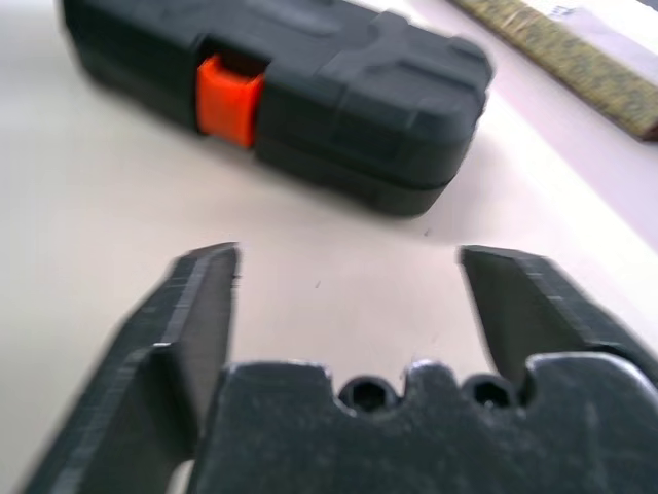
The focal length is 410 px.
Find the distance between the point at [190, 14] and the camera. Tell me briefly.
The range from the camera to the point at [190, 14] is 20.4 cm.
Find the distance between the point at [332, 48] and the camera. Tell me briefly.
The range from the camera to the point at [332, 48] is 21.3 cm.
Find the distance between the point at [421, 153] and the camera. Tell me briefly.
The range from the camera to the point at [421, 153] is 19.0 cm.
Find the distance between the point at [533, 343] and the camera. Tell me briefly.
The range from the camera to the point at [533, 343] is 7.4 cm.
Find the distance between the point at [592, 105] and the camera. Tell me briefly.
The range from the camera to the point at [592, 105] is 39.9 cm.
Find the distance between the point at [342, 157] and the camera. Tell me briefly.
The range from the camera to the point at [342, 157] is 19.9 cm.
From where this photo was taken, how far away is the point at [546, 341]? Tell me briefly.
The z-distance from the camera to the point at [546, 341] is 6.9 cm.
